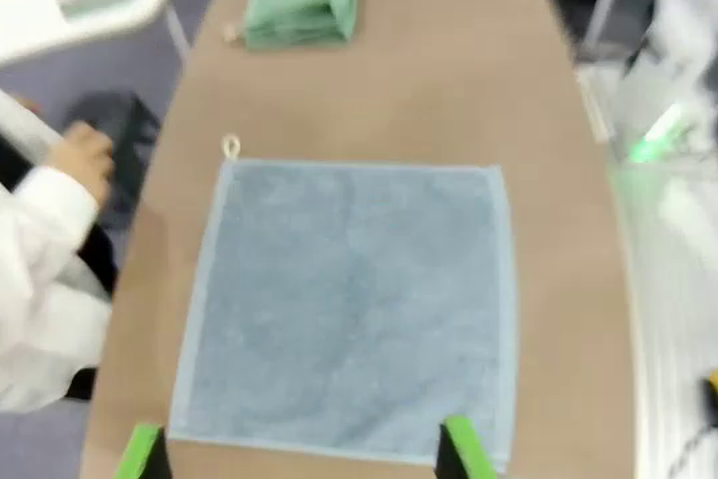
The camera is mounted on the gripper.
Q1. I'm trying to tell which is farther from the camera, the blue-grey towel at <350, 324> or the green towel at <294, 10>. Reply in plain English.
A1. Between the blue-grey towel at <350, 324> and the green towel at <294, 10>, the object deeper in the scene is the green towel.

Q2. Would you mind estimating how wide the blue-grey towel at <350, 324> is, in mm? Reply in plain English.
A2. The width across the blue-grey towel at <350, 324> works out to 349 mm.

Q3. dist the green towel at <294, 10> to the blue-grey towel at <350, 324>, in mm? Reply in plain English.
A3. From the green towel at <294, 10> to the blue-grey towel at <350, 324> it is 488 mm.

